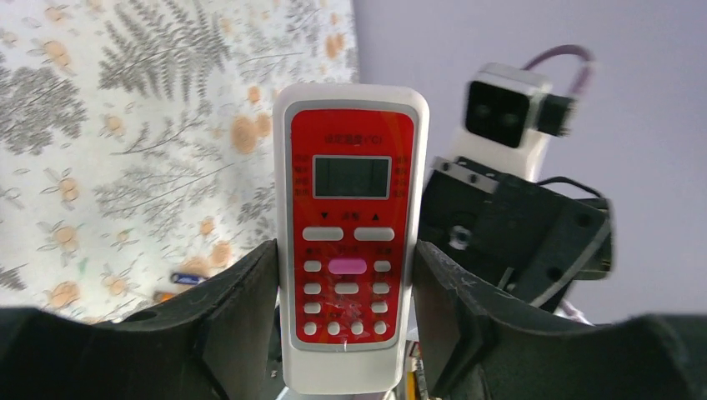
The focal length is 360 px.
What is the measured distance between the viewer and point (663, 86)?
564 millimetres

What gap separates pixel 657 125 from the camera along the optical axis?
1.916 feet

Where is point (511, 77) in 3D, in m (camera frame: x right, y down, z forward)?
(0.092, -0.074, 0.209)

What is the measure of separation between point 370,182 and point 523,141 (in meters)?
0.142

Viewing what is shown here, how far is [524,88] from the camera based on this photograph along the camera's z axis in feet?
0.663

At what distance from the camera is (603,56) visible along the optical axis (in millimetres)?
583

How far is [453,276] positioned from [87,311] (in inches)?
11.79

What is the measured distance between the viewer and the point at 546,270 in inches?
7.30

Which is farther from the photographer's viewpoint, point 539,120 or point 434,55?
point 434,55

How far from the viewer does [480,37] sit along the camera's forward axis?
64.6 cm

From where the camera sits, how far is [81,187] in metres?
0.269

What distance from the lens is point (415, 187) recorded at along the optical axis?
0.415 ft

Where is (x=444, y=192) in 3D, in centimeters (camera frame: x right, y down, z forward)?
(6.0, -0.7, 24.2)

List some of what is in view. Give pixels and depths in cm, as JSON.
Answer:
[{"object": "remote control", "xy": [350, 242], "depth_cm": 13.1}]

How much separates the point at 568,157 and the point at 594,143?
0.046 m

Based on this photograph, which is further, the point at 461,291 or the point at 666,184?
the point at 666,184

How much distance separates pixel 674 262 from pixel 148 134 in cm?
84.1

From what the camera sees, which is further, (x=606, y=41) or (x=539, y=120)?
(x=606, y=41)
